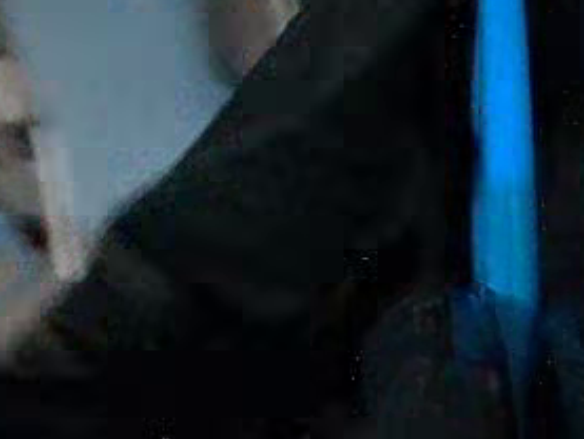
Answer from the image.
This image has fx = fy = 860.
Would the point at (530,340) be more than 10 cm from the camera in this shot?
No

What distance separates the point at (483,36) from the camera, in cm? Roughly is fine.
10 cm or so.

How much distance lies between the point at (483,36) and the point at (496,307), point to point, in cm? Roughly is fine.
They're about 4 cm apart.

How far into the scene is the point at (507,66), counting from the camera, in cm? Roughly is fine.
Approximately 10 cm.

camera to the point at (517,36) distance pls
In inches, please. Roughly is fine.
4 in or so.

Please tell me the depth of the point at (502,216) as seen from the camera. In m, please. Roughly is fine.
It's 0.10 m away.

